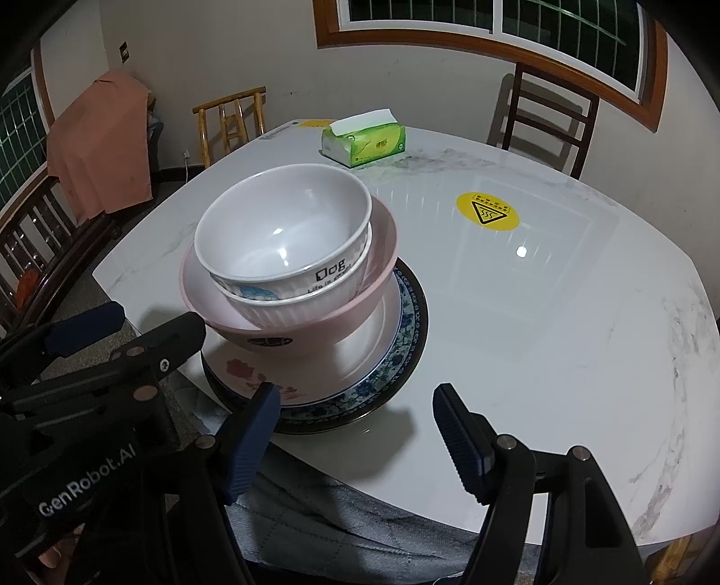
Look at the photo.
[request] How far does point 408,116 lie from the point of view of this shot in centimetres? Just the number.
[reply] 97.7
[request] What's the distance to the blue-patterned dark-rimmed plate near 405,333 from the camera position in centimetres? Just the number.
[reply] 21.4
[request] Work out whether the yellow warning sticker near 488,211 or the white marble table near 540,315 is the more distant one.
[reply] yellow warning sticker
[request] what is distance of the white rose plate near 351,356 to the camera
Report lengths in centimetres. Just the number.
[reply] 21.5
[request] For the green tissue box near 365,137 and the ribbed white bowl near 293,306, whose distance to the camera is larger?
[reply] green tissue box
[request] So how far away from us is point 337,408 in this picture in centimetres? Just the number.
[reply] 18.1
[request] I'm trying to figure out if point 575,312 or the pink bowl near 288,333 is closer to the camera. Which?
[reply] pink bowl near 288,333
[request] Roughly how much farther back than point 238,474 is point 487,357 in centimetres? Just the number.
[reply] 15.4
